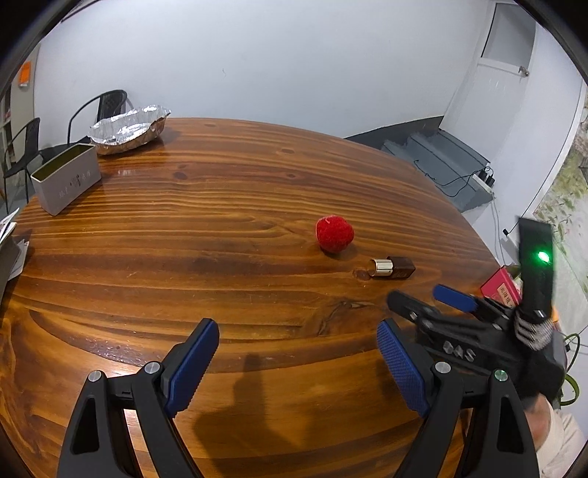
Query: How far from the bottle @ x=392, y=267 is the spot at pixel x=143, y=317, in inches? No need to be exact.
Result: Around 10 inches
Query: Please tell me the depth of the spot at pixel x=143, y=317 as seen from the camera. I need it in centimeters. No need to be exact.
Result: Around 14 centimeters
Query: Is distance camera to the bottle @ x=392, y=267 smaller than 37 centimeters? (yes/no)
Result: Yes
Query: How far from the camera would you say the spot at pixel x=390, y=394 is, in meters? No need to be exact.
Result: Around 0.15 meters
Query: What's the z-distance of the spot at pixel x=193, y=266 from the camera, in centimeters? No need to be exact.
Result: Around 19 centimeters
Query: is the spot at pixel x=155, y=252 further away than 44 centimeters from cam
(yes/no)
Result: No
